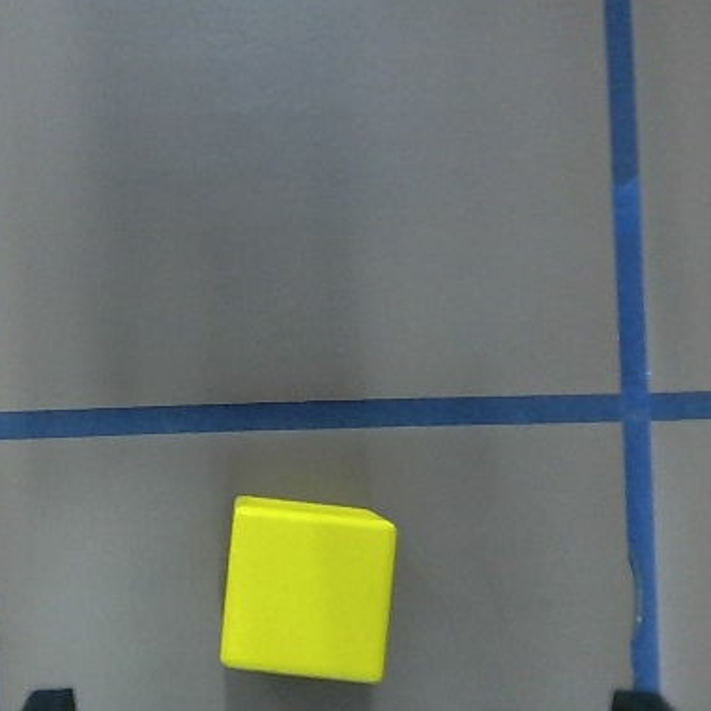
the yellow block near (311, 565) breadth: 5cm.
